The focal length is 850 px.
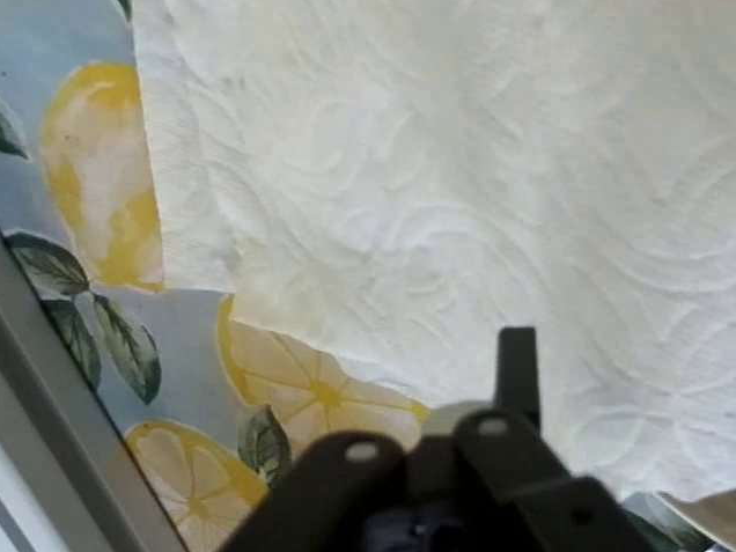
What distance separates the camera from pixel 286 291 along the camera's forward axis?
23.2 cm

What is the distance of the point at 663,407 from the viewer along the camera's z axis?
6.68 inches

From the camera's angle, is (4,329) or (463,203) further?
(4,329)

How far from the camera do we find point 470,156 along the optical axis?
0.180m

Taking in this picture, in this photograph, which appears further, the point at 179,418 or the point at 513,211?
the point at 179,418

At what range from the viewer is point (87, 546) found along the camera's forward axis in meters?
0.327

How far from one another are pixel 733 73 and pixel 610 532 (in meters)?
0.091

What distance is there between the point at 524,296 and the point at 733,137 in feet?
0.189

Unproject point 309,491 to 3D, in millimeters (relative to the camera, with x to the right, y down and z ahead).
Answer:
(-7, 27, 111)

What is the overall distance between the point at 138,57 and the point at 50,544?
0.183 meters

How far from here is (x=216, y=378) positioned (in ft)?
0.993

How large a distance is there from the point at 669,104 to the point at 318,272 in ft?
0.343

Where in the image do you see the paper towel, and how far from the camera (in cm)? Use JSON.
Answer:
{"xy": [514, 117], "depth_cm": 16.9}

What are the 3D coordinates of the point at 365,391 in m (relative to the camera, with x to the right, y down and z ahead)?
(0.000, 0.036, 0.271)

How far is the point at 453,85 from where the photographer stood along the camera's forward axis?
0.176 meters

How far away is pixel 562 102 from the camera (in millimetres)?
161

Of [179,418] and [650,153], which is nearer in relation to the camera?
[650,153]

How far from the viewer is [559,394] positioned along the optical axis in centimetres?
18.4
